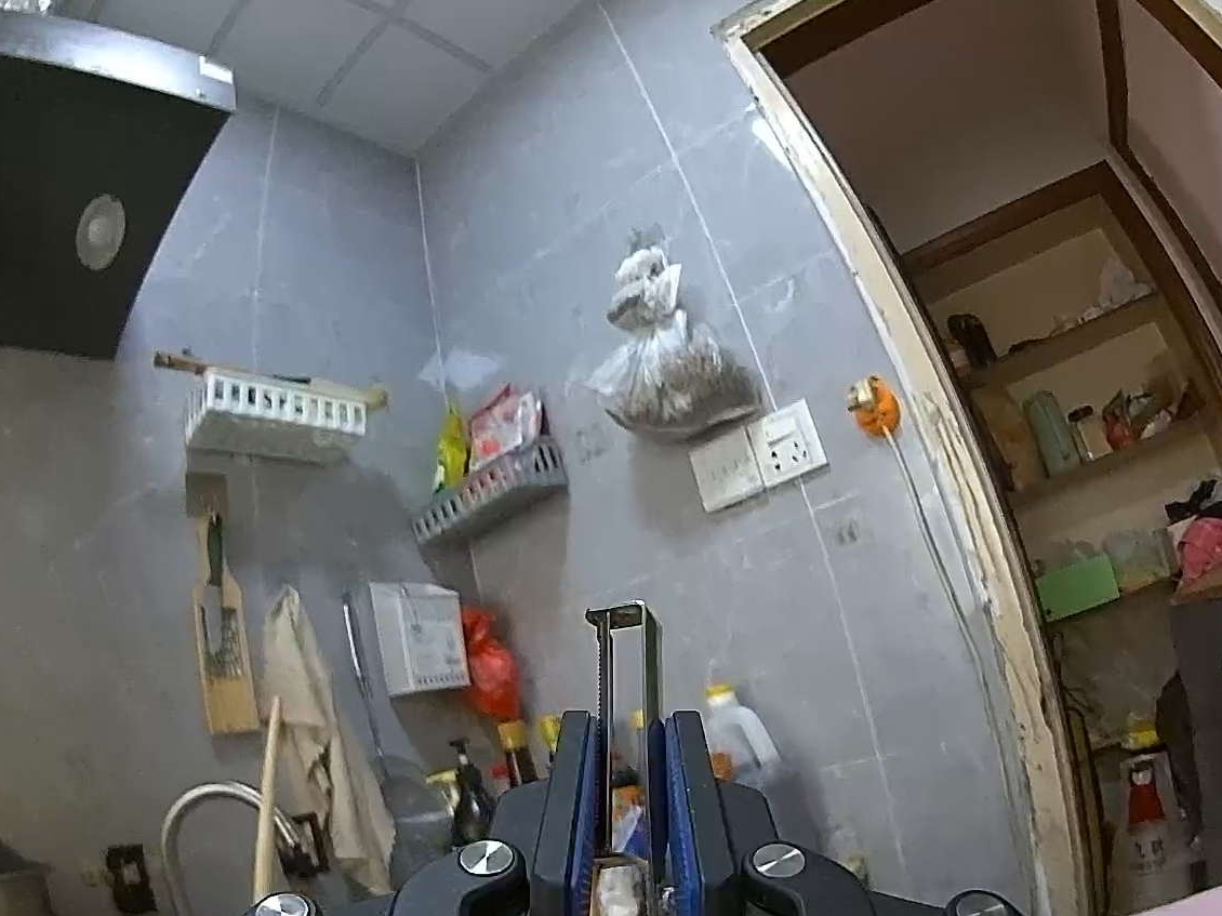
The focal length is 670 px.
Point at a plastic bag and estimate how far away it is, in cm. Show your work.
Position in the image: (672, 384)
Edge pixels: (592, 389), (693, 323)
Span in pixels = sqrt((693 - 592)**2 + (389 - 323)**2) = 121 px
Real span ~ 15.5 cm
Depth = focal length * real span / span in pixels = 670 * 15.5 / 121 = 85.8 cm
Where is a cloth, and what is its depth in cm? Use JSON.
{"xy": [342, 784], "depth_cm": 73.4}
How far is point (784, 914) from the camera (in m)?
0.07
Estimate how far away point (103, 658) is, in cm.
59.9
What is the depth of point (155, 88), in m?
0.36
